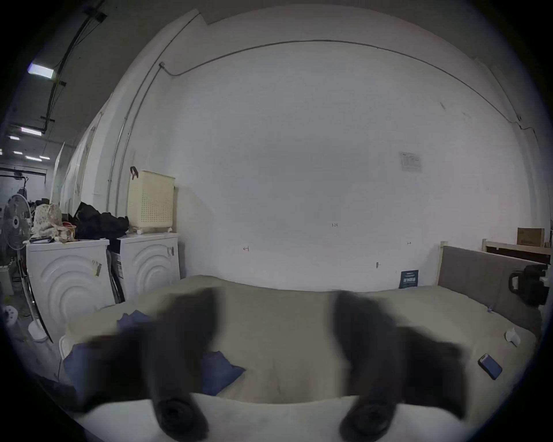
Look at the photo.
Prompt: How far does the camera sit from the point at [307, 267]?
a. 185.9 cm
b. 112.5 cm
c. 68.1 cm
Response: b

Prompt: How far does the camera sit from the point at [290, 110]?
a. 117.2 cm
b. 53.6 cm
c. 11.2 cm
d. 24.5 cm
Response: a

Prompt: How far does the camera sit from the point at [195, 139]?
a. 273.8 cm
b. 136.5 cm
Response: b

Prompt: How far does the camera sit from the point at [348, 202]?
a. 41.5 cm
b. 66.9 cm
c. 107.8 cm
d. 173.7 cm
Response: c

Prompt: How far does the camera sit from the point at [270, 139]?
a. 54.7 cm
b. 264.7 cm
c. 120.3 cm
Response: c

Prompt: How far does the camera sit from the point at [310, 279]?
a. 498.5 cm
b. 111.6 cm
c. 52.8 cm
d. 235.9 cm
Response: b

